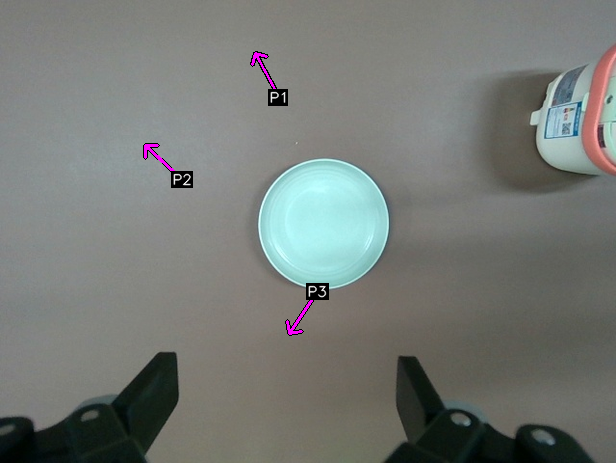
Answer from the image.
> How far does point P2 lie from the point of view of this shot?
20.6 in
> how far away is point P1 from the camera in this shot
19.8 in
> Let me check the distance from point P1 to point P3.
16.0 in
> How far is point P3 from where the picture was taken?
22.7 in
